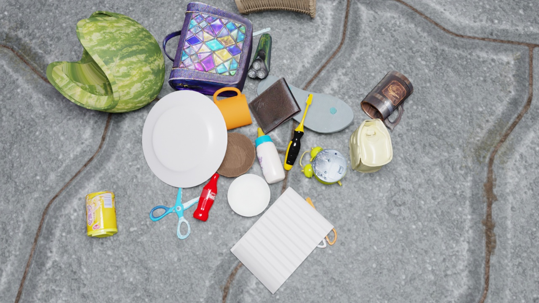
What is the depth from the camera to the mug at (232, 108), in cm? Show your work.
Edge pixels: (225, 87), (237, 127)
Physical size across the line of sight ≈ 10.6 cm
Size in pixels = sqrt((237 - 225)^2 + (127 - 87)^2) = 42 px
Focal length ≈ 390 px
Distance from the camera = focal length * physical size / size in pixels = 390 * 10.6 / 42 = 98.4 cm
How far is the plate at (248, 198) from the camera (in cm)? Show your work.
Edge pixels: (227, 195), (270, 195)
Physical size across the line of sight ≈ 10.6 cm
Size in pixels = 270 - 227 = 43 px
Distance from the camera = focal length * physical size / size in pixels = 390 * 10.6 / 43 = 96.1 cm
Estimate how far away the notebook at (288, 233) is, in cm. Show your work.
Edge pixels: (311, 205), (251, 272)
Physical size across the line of sight ≈ 21.3 cm
Size in pixels = sqrt((311 - 251)^2 + (272 - 205)^2) = 90 px
Distance from the camera = focal length * physical size / size in pixels = 390 * 21.3 / 90 = 92.3 cm
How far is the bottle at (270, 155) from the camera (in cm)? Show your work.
Edge pixels: (258, 127), (277, 182)
Physical size across the line of sight ≈ 14.5 cm
Size in pixels = sqrt((277 - 258)^2 + (182 - 127)^2) = 58 px
Distance from the camera = focal length * physical size / size in pixels = 390 * 14.5 / 58 = 97.5 cm
